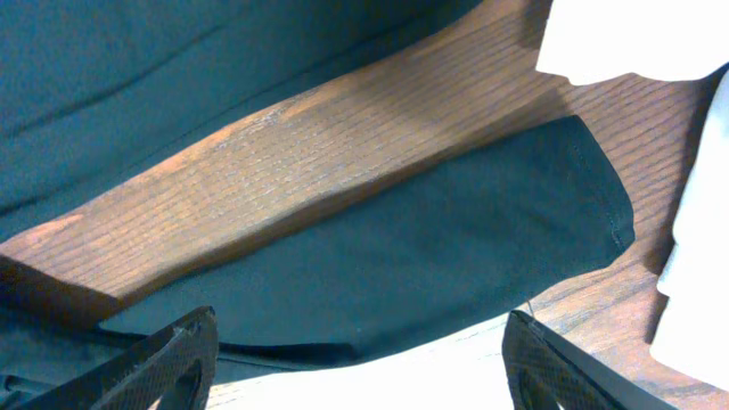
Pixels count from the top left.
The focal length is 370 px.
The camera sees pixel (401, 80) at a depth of 7.5 inches.
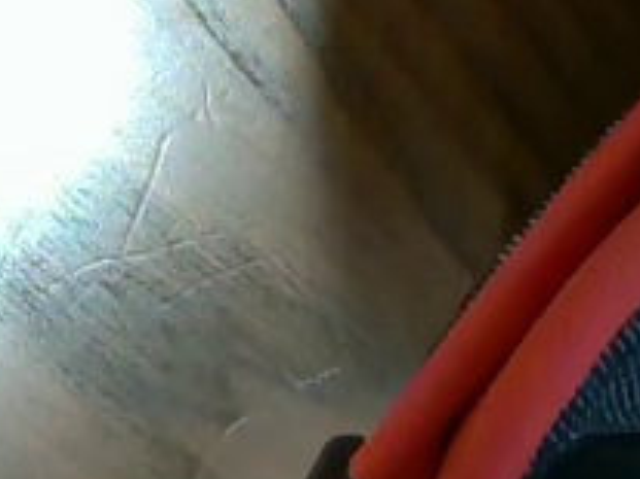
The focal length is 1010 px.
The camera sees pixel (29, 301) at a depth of 5.4 inches.
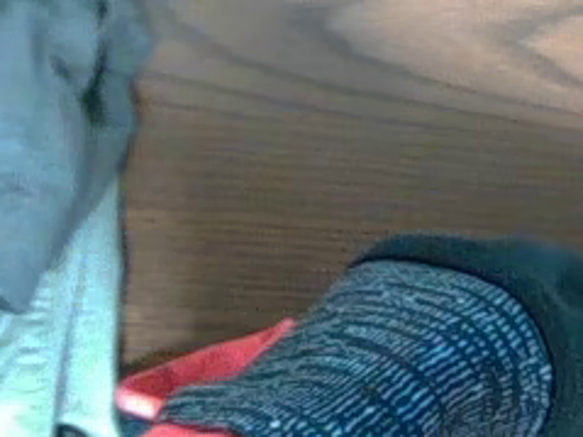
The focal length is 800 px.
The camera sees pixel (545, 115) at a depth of 17.1 inches.
